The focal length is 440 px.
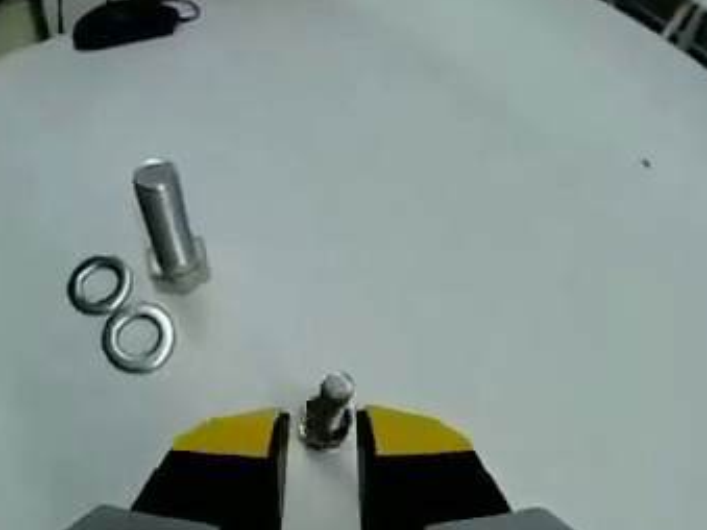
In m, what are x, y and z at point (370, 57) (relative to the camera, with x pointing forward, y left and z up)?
(0.375, -0.019, 0.190)

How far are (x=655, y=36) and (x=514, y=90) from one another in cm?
64.2

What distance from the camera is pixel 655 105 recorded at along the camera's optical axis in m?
0.44

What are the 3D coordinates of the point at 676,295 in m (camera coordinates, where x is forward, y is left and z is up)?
(0.255, -0.233, -0.029)

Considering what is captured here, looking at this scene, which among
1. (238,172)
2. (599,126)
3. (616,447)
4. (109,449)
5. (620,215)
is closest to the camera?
(109,449)

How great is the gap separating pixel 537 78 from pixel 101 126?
16.36 inches

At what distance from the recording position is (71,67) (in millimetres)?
319

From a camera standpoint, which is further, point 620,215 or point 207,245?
point 620,215

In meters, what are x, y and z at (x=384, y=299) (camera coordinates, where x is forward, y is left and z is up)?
(0.224, -0.016, -0.018)

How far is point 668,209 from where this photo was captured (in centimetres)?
31.1

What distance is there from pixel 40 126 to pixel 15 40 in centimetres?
253.8

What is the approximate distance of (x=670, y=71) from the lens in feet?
1.79

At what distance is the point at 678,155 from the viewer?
374 millimetres

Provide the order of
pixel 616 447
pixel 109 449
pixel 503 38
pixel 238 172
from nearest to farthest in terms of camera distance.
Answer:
pixel 109 449 → pixel 616 447 → pixel 238 172 → pixel 503 38

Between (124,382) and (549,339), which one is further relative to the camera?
(549,339)

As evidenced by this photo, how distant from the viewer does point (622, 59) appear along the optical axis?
20.28 inches

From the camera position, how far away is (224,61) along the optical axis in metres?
0.34

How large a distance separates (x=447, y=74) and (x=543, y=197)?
16.2 cm

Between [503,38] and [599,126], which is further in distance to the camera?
[503,38]

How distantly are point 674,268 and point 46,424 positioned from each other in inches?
15.78

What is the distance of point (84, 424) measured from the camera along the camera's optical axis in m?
0.16

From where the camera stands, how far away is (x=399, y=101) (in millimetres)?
336

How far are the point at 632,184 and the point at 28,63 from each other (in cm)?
58.6
